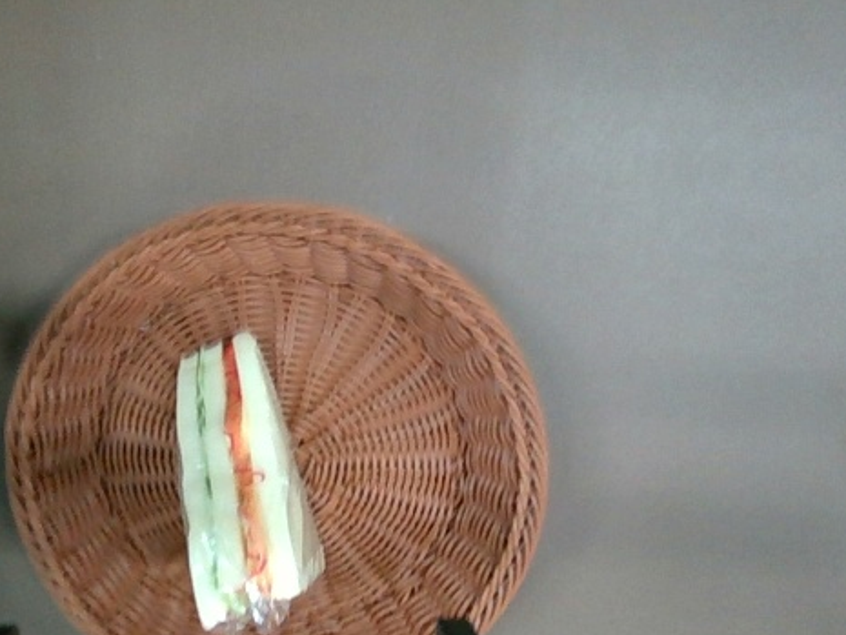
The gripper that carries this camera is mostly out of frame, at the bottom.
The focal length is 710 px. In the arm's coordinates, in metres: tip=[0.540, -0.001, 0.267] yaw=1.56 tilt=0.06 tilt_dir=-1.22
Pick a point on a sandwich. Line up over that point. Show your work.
Sandwich: at (244, 484)
Spot straight below the gripper: (326, 408)
Error right in the image ≈ -0.037 m
Error up in the image ≈ -0.022 m
Image right, in the arm's axes = (cos(yaw), sin(yaw)) = (cos(1.56), sin(1.56)) = (0.011, 1.000)
Image up, in the arm's axes = (-sin(yaw), cos(yaw)) = (-1.000, 0.011)
Move = error right * image right + error up * image up = -0.037 * (0.011, 1.000) + (-0.022) * (-1.000, 0.011) = (0.022, -0.037) m
New position = tip + move = (0.540, -0.001) + (0.022, -0.037) = (0.562, -0.038) m
Length of the move = sqrt(0.022^2 + (-0.037)^2) = 0.043 m
Lined up before moving (within 0.02 m)? 0.043 >= 0.02, so no
